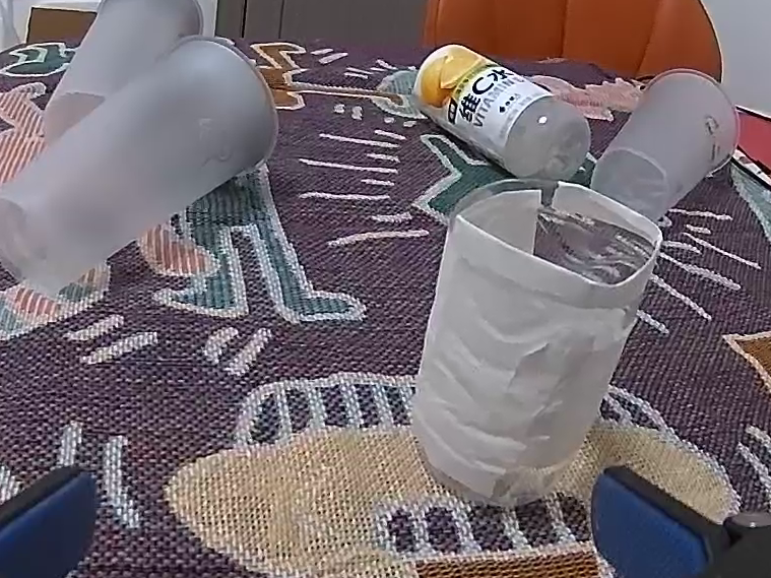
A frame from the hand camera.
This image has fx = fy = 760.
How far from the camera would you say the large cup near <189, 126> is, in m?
0.363m
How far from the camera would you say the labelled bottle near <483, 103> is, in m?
0.490m
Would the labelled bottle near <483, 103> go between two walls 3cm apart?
no
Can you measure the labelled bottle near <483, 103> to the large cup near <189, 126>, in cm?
21.5cm
